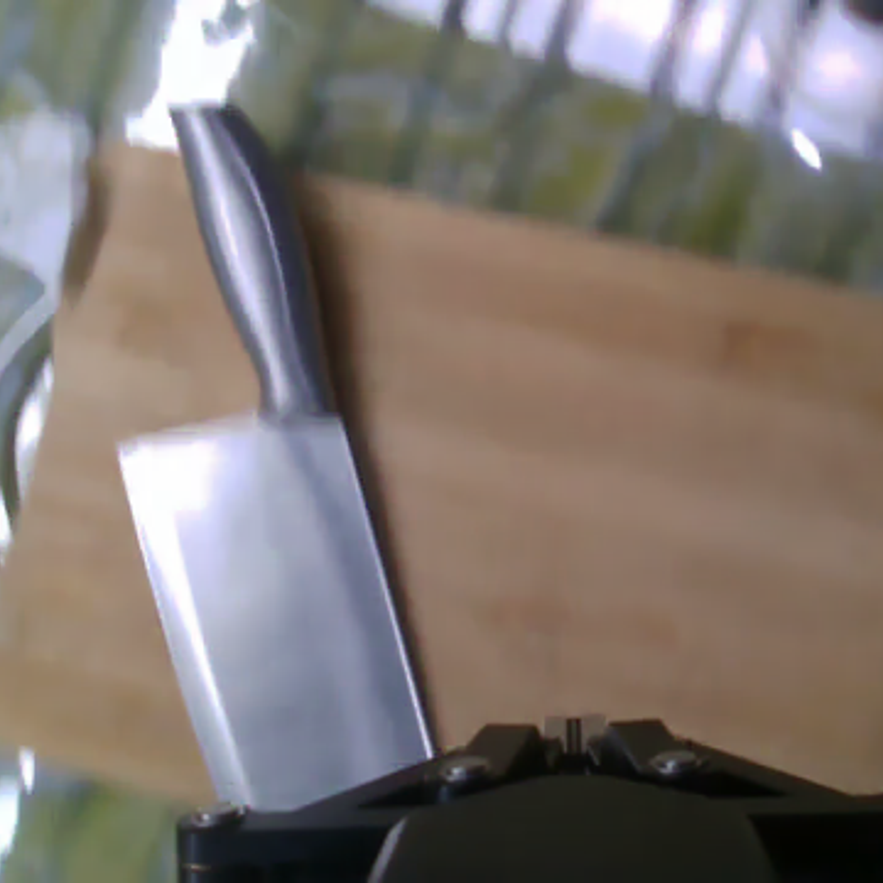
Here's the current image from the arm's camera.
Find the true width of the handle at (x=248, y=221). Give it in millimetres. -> Probably around 31 mm.
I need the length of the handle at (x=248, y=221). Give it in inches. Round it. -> About 4 in.
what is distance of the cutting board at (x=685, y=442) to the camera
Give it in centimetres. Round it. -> That's 37 cm.
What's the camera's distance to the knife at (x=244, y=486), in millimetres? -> Somewhere near 383 mm.
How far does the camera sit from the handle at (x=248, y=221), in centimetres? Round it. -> Its depth is about 36 cm.
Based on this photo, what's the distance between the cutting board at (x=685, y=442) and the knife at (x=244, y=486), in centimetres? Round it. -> Looks like 15 cm.
